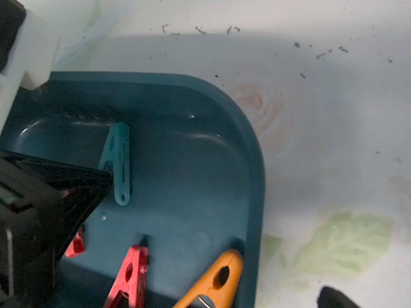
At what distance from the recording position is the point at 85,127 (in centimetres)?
23.7

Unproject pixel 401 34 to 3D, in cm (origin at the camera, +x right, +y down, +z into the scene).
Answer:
(11.1, -6.5, 18.5)

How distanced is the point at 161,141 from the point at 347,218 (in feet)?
0.403

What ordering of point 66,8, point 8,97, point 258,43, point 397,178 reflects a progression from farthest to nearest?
point 66,8, point 258,43, point 397,178, point 8,97

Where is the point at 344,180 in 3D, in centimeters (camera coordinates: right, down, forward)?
(7.8, 1.3, 18.4)

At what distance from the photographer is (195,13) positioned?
8.88 inches

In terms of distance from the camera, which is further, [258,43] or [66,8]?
[66,8]

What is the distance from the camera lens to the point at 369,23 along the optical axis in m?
0.191

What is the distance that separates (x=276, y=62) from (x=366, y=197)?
92mm

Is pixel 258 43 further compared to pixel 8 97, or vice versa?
pixel 258 43

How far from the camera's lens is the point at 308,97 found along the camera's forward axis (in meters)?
0.195

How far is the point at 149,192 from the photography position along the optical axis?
8.40 inches

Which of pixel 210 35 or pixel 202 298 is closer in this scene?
pixel 202 298

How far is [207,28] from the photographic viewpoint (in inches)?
8.70

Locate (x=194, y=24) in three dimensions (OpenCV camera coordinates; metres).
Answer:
(-0.010, -0.093, 0.225)

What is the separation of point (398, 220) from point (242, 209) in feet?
0.265

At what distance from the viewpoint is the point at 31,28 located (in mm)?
118

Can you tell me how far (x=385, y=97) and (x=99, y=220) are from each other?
20.3 centimetres

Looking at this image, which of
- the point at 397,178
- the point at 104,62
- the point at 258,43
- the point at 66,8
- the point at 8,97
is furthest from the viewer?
the point at 66,8

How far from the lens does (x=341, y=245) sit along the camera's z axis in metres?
0.181

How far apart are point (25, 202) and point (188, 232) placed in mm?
106

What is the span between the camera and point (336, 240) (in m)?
0.182

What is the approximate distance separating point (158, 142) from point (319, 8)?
0.135 m
